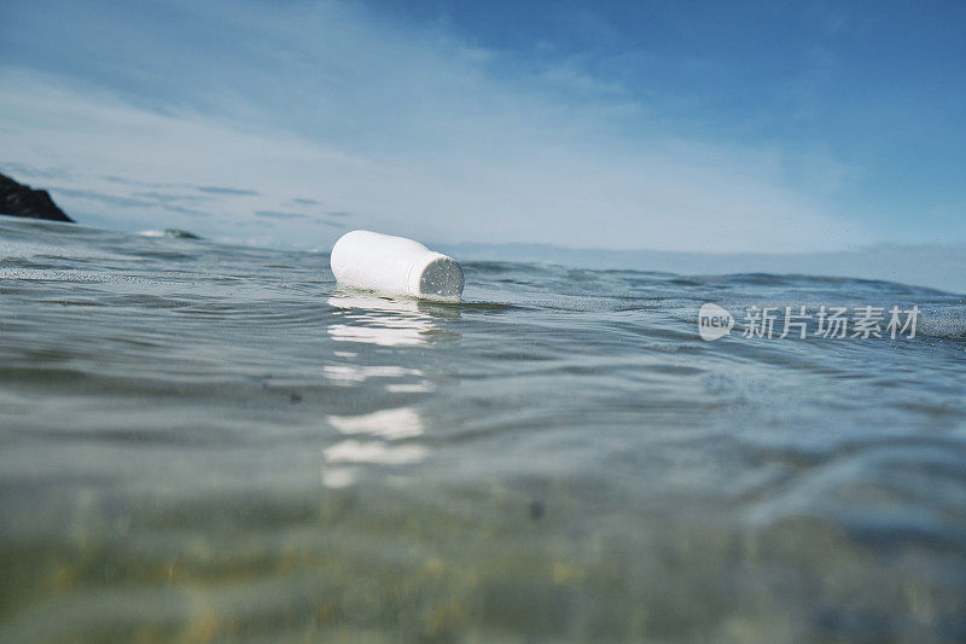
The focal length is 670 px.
**Question:** Guess how far the white plastic bottle at (395, 266) is from the lens. Measure in centimeters.
**Answer:** 70.1 centimeters.

